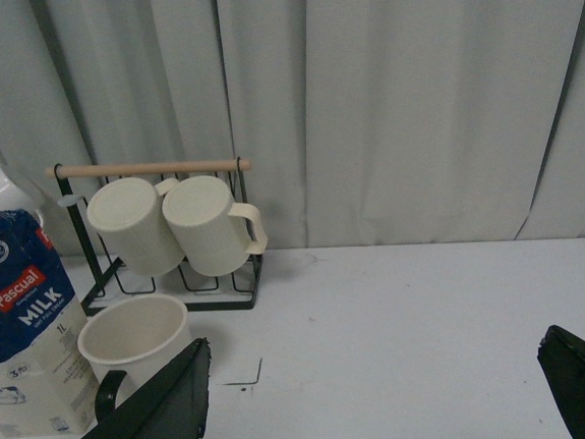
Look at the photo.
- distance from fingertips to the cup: 39 cm
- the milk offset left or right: Left 24 cm
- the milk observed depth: 32 cm
